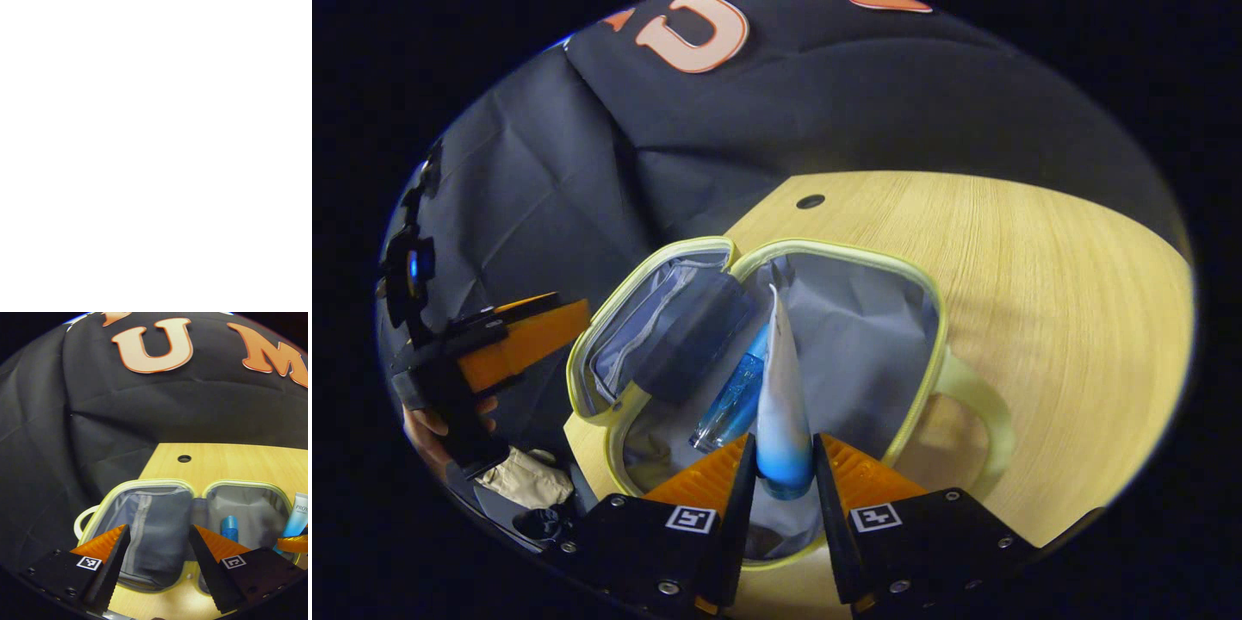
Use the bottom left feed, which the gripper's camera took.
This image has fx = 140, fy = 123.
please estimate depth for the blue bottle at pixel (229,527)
Depth: 232 mm.
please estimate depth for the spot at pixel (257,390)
Depth: 320 mm.
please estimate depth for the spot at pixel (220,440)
Depth: 556 mm.
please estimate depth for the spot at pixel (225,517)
Depth: 283 mm.
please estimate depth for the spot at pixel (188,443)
Depth: 660 mm.
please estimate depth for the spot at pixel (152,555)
Depth: 218 mm.
